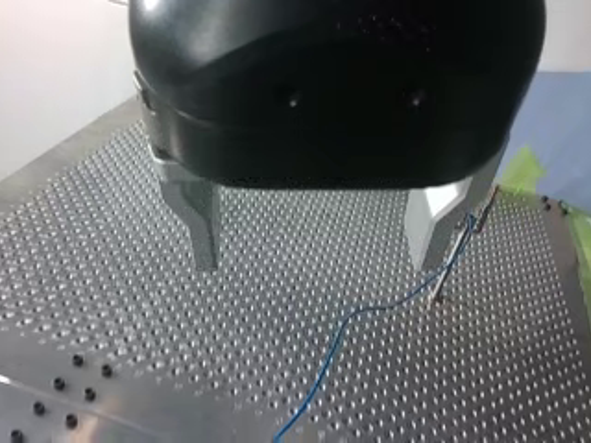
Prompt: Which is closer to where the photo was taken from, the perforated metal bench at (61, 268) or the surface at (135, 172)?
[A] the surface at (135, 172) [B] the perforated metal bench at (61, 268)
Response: B

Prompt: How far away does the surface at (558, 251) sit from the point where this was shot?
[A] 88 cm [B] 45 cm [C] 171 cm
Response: A

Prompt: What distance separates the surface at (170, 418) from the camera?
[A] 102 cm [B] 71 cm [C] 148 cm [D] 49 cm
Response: D

